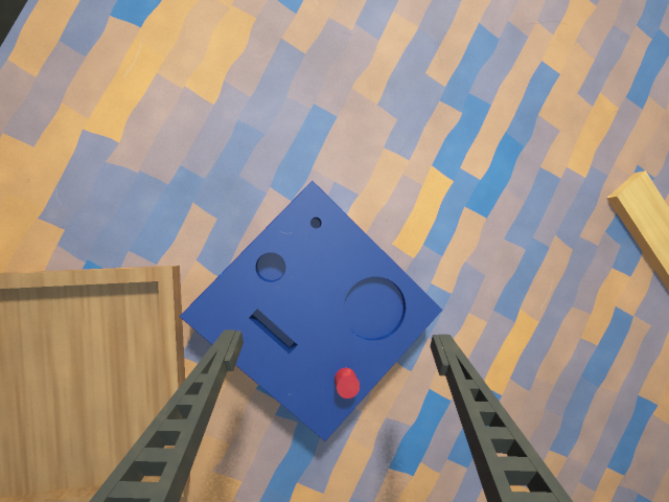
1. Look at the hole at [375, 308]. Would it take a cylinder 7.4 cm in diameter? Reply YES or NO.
NO.
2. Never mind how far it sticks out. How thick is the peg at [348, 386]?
1.2 cm.
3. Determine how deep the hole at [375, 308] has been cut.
0.4 cm.
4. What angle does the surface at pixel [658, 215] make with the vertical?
90 degrees.
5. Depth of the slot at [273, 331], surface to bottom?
1.1 cm.
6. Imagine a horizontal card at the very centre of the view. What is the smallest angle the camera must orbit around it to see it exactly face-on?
8 degrees.
